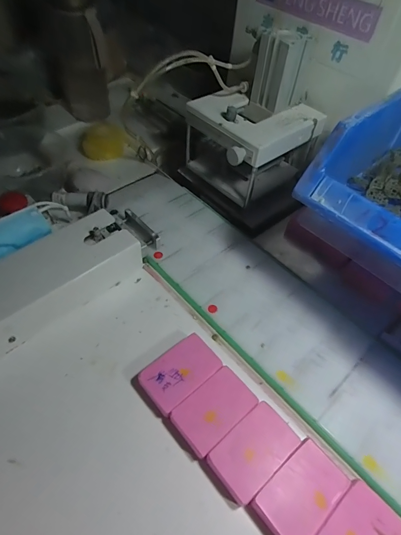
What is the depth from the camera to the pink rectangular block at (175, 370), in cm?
31.3
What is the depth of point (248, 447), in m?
0.270
